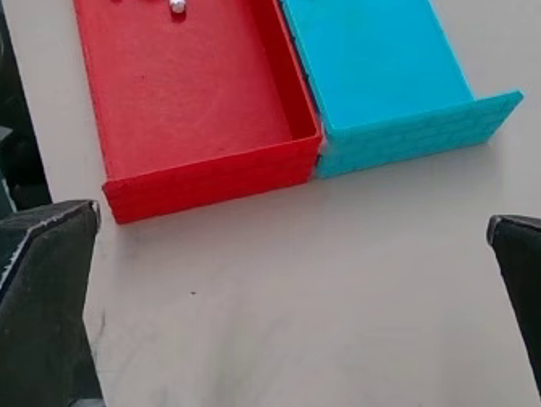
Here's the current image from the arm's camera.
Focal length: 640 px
Judging by eye, the surface at (150, 255) is 0.22 m from the camera.
Along the camera's viewing axis, the surface at (383, 307) is 0.22 m out.
In camera coordinates, the surface at (184, 243) has a depth of 0.23 m.
Measured from the camera, the surface at (498, 188) is 0.24 m away.
The camera is separated from the surface at (281, 268) by 0.22 m.
Going straight from the surface at (184, 243) to the surface at (252, 99) covers 0.06 m.
The scene depth at the surface at (131, 2) is 0.26 m.
The surface at (383, 307) and the surface at (131, 2) are 0.16 m apart.
